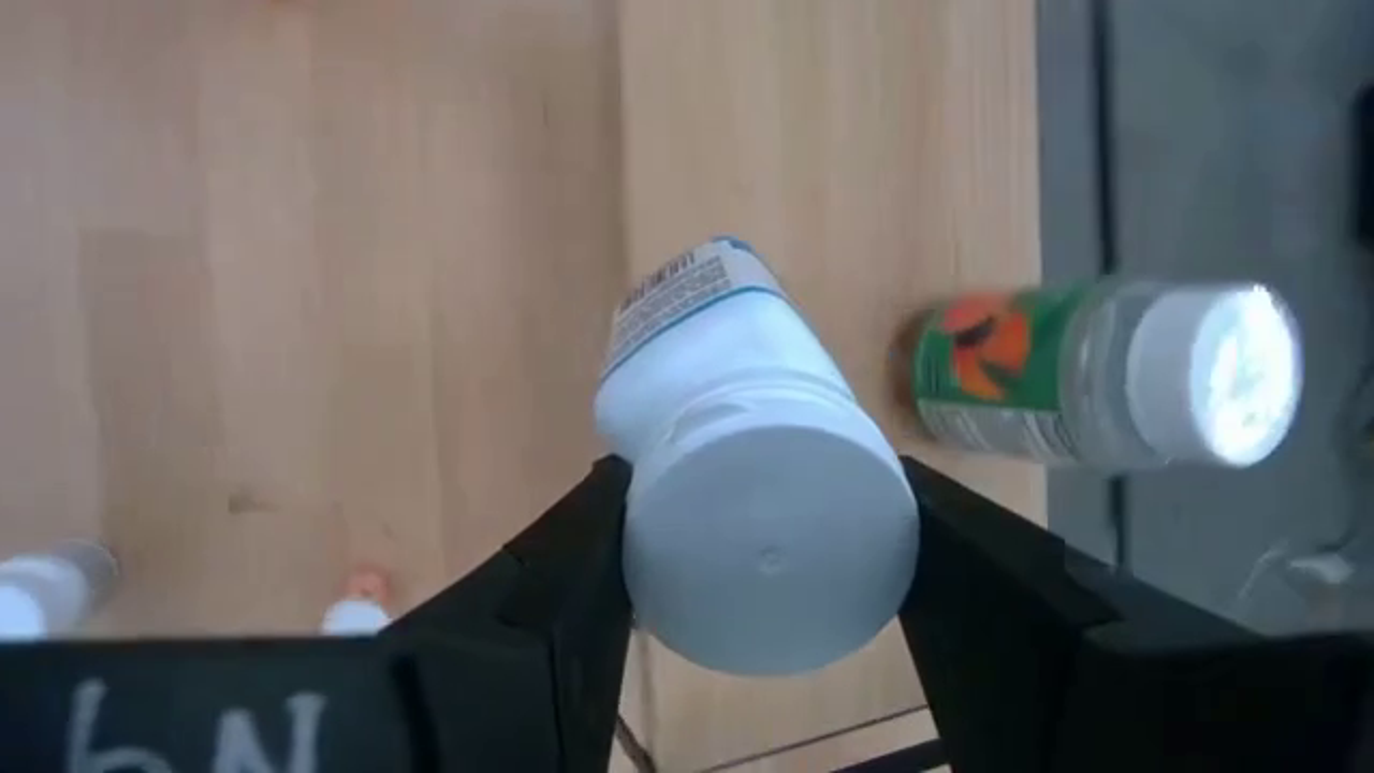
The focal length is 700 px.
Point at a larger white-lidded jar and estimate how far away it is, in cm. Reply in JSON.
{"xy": [769, 505], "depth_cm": 8.4}
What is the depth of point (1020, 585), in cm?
6.9
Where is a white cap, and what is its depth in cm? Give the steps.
Position in the image: (1214, 357)
Endpoints: (1214, 286), (1214, 462)
Apparent size = 462 − 286 = 176 px
Physical size ≈ 4.6 cm
Depth = focal length × physical size ÷ apparent size = 700 × 4.6 ÷ 176 = 18.3 cm
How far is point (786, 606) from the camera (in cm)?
8.8
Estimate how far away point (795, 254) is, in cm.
25.8
